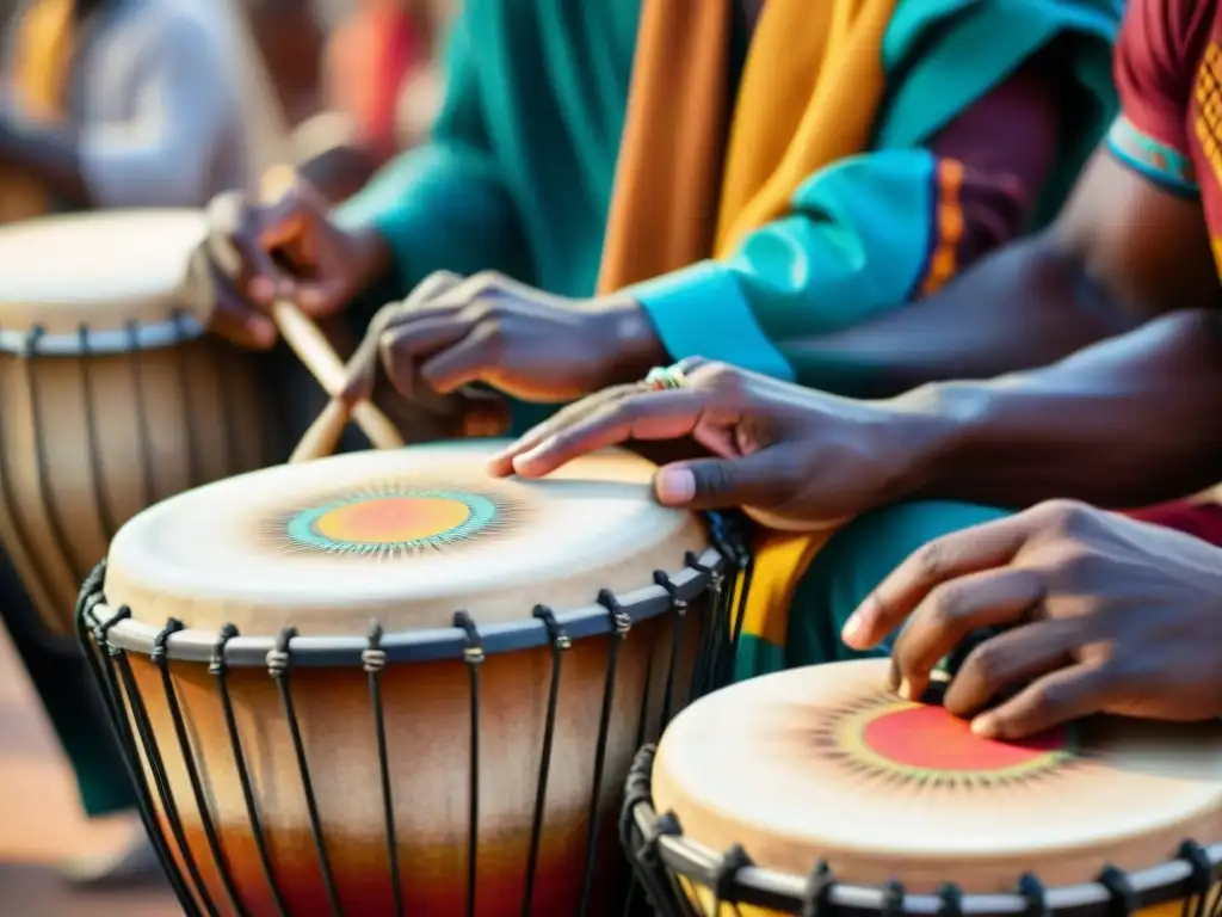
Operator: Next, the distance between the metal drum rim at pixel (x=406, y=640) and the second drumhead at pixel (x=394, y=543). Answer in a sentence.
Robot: I get 0.3 ft.
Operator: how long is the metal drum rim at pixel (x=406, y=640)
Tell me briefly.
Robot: 1.0 ft, roughly.
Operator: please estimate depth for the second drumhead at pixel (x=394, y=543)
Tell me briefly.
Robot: Roughly 4.3 ft.
